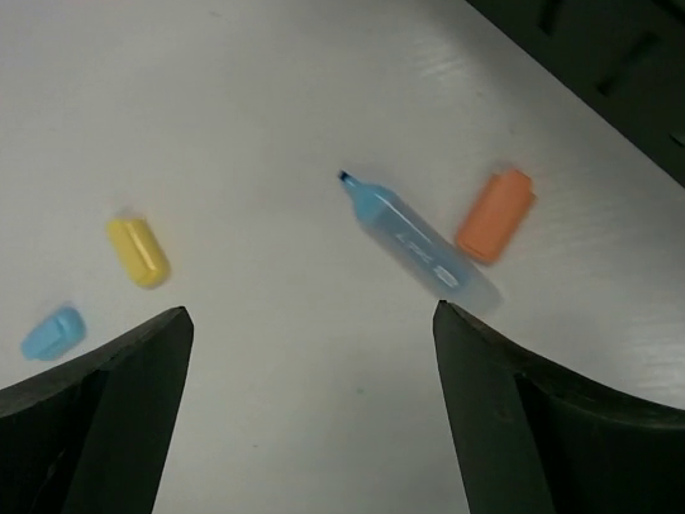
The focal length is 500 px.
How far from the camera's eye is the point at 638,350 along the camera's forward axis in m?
0.24

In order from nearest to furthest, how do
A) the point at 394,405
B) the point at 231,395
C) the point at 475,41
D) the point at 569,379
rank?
the point at 569,379 < the point at 475,41 < the point at 394,405 < the point at 231,395

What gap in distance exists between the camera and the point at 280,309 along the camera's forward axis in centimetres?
29.0

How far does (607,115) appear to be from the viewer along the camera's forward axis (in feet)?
0.72

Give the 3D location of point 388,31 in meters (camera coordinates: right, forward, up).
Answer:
(0.023, 0.254, 0.115)

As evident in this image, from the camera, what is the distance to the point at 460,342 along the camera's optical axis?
122 millimetres

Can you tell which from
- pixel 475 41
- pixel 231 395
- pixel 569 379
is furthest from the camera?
pixel 231 395

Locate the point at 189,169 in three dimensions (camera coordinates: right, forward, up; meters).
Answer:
(-0.092, 0.297, 0.053)

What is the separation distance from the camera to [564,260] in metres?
0.24

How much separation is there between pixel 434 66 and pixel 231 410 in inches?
9.05

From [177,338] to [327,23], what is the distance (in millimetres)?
196

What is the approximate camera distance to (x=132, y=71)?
11.86 inches

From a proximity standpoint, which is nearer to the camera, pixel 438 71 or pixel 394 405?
pixel 438 71

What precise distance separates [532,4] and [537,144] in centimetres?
8.0

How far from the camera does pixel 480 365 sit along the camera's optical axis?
0.11 meters

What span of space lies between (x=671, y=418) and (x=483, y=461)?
1.79 inches

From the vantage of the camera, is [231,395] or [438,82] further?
[231,395]

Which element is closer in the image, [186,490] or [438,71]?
[438,71]

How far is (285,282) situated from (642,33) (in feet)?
0.68

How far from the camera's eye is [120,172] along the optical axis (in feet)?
1.03

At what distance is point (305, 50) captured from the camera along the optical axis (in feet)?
0.88

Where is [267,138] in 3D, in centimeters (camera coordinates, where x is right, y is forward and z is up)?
(-4.2, 28.0, 6.7)

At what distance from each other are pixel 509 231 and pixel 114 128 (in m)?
0.24
